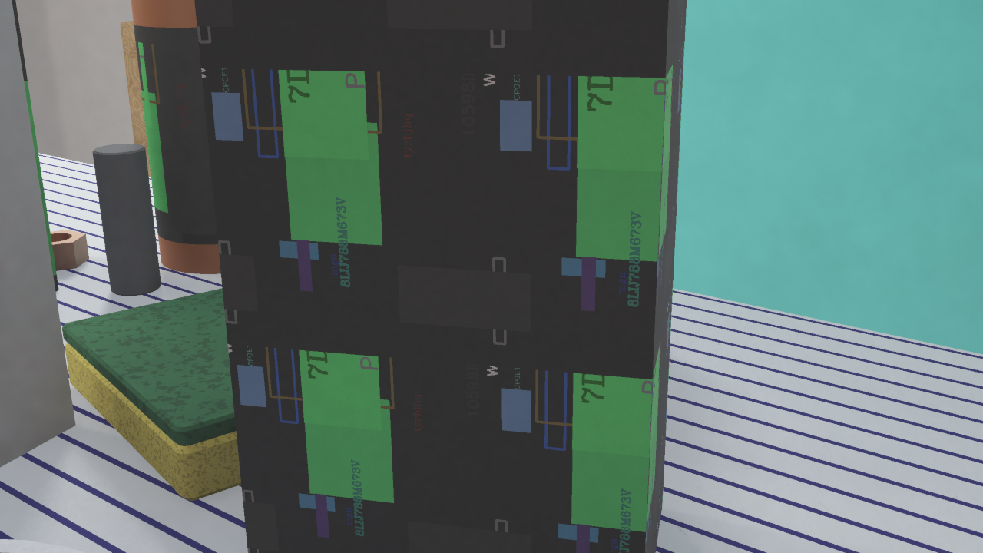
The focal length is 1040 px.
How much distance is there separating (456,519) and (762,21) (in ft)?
1.685

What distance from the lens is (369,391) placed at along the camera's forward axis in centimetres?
23.1

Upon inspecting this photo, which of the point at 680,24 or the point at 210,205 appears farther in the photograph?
the point at 210,205

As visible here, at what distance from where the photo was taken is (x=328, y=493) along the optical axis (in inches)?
9.54

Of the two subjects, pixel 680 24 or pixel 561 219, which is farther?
pixel 680 24

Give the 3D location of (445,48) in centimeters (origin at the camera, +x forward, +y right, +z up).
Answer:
(20.3, -0.9, 4.5)

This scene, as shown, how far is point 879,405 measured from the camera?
1.184 ft

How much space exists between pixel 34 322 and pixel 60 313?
13.3 centimetres

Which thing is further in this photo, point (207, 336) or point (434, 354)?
point (207, 336)

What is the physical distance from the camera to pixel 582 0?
19.4 centimetres

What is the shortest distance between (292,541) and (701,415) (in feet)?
0.524

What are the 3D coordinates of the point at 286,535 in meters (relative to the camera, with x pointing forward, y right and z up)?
(0.249, -0.049, -0.062)

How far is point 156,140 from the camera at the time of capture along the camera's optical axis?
0.494 metres

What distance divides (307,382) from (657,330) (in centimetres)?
7.9

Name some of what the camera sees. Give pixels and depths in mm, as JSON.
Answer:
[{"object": "cylinder", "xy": [127, 218], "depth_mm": 465}]

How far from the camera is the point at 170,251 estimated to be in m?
0.511

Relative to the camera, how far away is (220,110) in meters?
0.218

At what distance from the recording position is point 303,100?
8.40 inches
